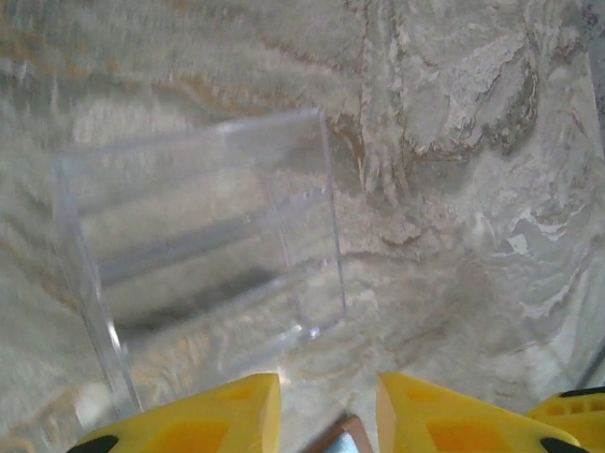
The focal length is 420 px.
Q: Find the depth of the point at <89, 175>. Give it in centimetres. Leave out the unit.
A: 18.7
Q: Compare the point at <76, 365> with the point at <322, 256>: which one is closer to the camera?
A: point at <76, 365>
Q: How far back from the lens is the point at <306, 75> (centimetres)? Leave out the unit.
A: 25.1
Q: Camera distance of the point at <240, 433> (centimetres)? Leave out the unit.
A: 6.5
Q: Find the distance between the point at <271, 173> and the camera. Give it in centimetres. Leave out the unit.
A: 23.8
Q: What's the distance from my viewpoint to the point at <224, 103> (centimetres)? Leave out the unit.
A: 22.2
